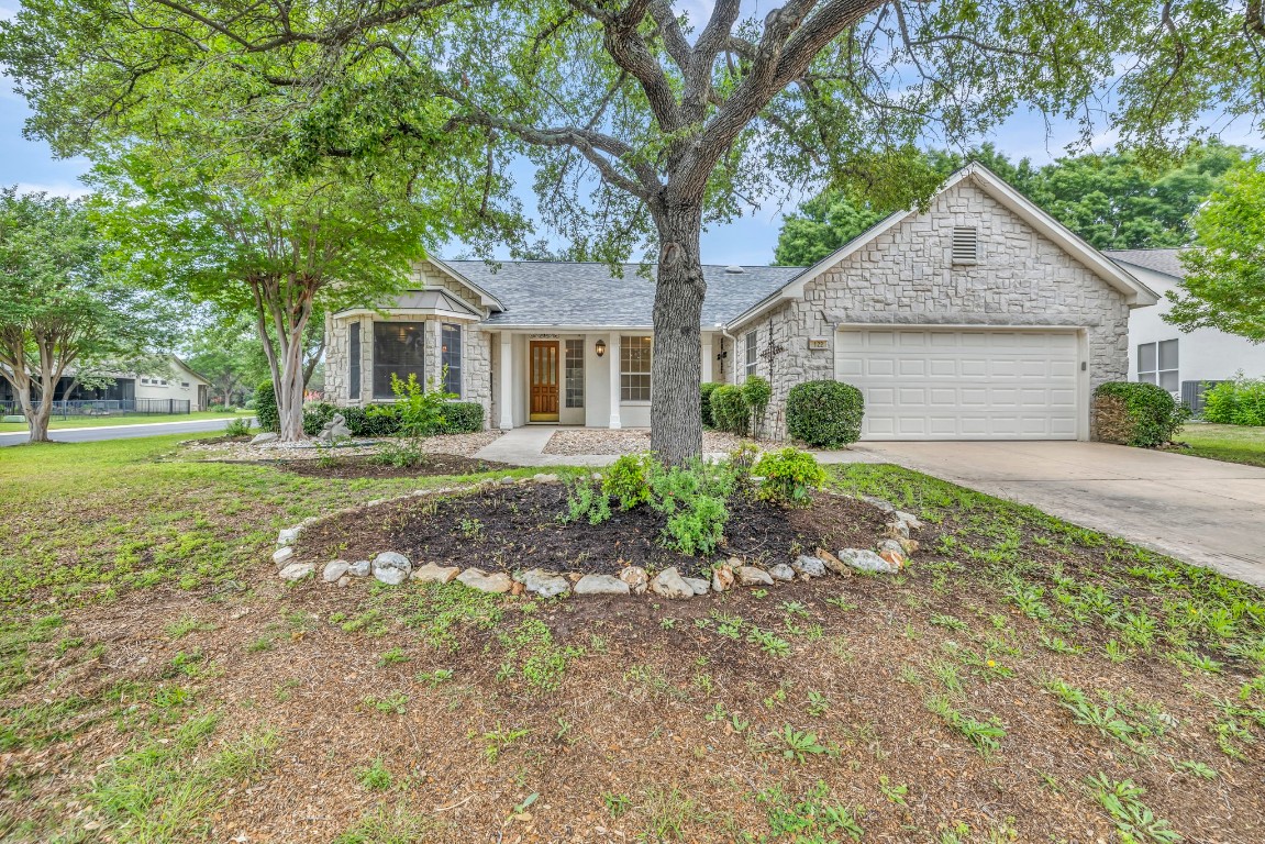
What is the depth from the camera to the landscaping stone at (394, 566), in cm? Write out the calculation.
Opposite edges: (371, 568), (412, 568)
Physical size across the line of sight ≈ 24.1 cm
Size in pixels = 412 − 371 = 41 px
Focal length ≈ 510 px
Depth = focal length × physical size ÷ size in pixels = 510 × 24.1 ÷ 41 = 299.8 cm
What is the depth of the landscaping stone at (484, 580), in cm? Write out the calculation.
Opposite edges: (457, 576), (512, 585)
Physical size across the line of sight ≈ 31.5 cm
Size in pixels = √((512 − 457)² + (585 − 576)²) = 56 px
Depth = focal length × physical size ÷ size in pixels = 510 × 31.5 ÷ 56 = 286.9 cm
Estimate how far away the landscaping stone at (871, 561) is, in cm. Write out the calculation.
Opposite edges: (838, 556), (898, 566)
Physical size across the line of sight ≈ 37.0 cm
Size in pixels = √((898 − 838)² + (566 − 556)²) = 61 px
Depth = focal length × physical size ÷ size in pixels = 510 × 37.0 ÷ 61 = 309.3 cm
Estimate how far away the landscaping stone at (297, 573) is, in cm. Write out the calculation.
Opposite edges: (278, 577), (316, 564)
Physical size across the line of sight ≈ 24.0 cm
Size in pixels = √((316 − 278)² + (577 − 564)²) = 40 px
Depth = focal length × physical size ÷ size in pixels = 510 × 24.0 ÷ 40 = 306.0 cm
